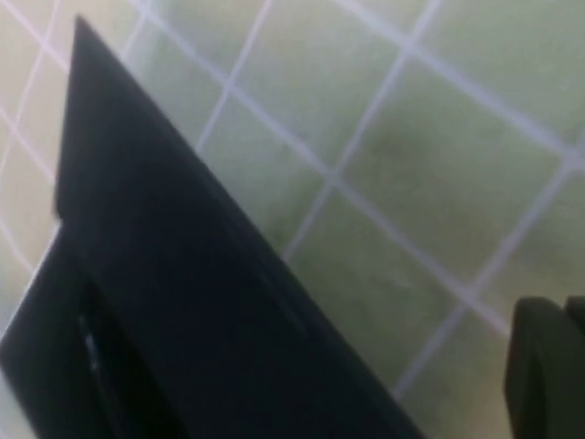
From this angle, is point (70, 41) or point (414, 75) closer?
point (414, 75)

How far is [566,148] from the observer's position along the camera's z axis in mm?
159

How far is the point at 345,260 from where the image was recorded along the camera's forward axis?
0.205 metres

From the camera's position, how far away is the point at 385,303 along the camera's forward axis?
0.635ft

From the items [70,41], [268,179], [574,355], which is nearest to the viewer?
[574,355]

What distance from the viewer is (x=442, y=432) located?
180 millimetres

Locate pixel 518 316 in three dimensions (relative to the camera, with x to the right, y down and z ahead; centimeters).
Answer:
(3.8, 1.6, 11.4)

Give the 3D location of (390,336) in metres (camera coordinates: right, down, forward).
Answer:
(0.028, 0.033, 0.192)

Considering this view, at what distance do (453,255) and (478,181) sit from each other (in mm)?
21

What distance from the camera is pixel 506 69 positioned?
0.554ft

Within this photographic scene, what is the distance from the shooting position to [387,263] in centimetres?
19.3

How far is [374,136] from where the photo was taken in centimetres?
19.5

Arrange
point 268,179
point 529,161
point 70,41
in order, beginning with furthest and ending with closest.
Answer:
point 70,41 > point 268,179 > point 529,161

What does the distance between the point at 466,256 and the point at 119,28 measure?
179mm

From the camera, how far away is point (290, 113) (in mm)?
217

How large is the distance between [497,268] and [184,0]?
154 mm

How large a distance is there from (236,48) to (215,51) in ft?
0.036

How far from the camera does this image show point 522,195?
0.545 ft

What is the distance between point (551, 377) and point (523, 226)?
0.082 metres

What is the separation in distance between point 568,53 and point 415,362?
9.0 cm

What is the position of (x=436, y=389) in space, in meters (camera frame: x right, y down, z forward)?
(0.039, 0.046, 0.182)

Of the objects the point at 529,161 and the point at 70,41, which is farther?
the point at 70,41

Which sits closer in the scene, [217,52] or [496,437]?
[496,437]
